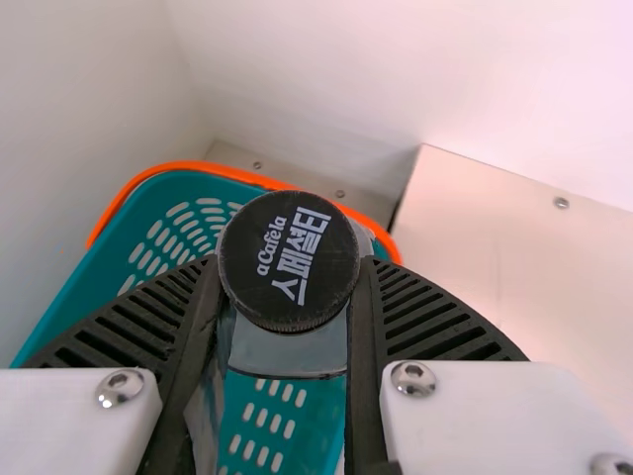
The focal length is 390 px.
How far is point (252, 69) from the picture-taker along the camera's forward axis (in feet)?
1.493

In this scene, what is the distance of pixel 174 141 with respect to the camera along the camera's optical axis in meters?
0.527

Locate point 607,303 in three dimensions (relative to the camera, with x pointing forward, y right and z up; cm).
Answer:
(39.2, 29.9, -7.4)

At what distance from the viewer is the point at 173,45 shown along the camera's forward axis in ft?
1.484

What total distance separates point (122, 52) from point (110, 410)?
1.389 ft

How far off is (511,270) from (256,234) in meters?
0.370

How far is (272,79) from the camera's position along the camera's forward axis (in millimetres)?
457

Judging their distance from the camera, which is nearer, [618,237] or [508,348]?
[508,348]

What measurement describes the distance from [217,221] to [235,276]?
373 millimetres

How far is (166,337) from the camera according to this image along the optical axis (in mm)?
88

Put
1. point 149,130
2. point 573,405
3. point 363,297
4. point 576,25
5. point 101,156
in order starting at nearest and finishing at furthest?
point 573,405 → point 363,297 → point 576,25 → point 101,156 → point 149,130

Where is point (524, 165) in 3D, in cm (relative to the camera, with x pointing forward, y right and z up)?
(43.3, 23.5, 7.4)

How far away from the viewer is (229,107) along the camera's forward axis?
533 millimetres

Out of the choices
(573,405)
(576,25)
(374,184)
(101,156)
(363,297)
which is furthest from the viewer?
(374,184)

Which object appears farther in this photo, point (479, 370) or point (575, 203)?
point (575, 203)

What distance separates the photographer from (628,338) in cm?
37.9

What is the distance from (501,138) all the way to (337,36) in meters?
0.203

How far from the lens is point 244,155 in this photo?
61.3 cm

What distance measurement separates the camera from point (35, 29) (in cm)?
30.2

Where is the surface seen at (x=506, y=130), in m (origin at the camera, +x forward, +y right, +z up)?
(0.400, 0.198, 0.106)

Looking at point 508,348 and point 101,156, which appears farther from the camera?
point 101,156

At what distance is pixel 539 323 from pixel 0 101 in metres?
0.515

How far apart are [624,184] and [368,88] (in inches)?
11.45
